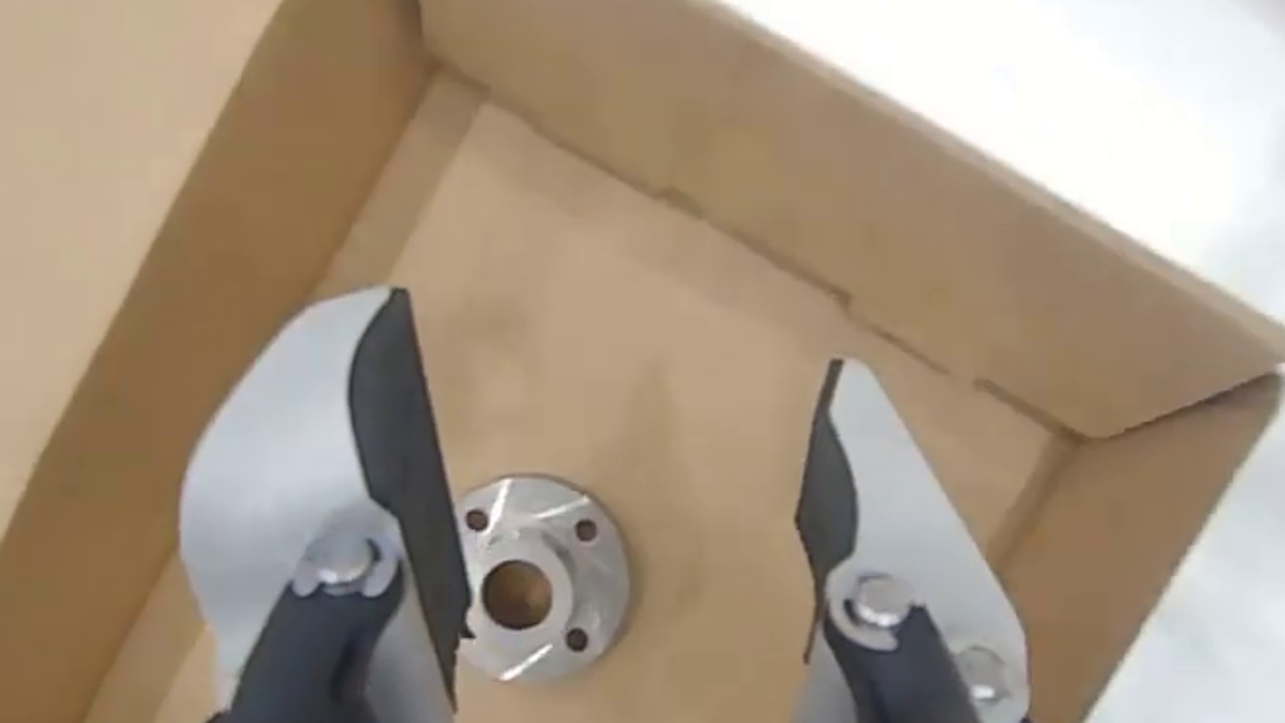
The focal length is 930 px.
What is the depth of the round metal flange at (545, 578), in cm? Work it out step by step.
Real size ≈ 5.5 cm
Endpoints: (542, 477), (550, 680)
Size in the image = √((550 - 542)² + (680 - 477)²) = 203 px
Distance = focal length × real size / size in the image = 930 × 5.5 / 203 = 25.2 cm
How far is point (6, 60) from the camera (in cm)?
20.9
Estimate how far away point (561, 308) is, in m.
0.251
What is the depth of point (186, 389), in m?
0.227
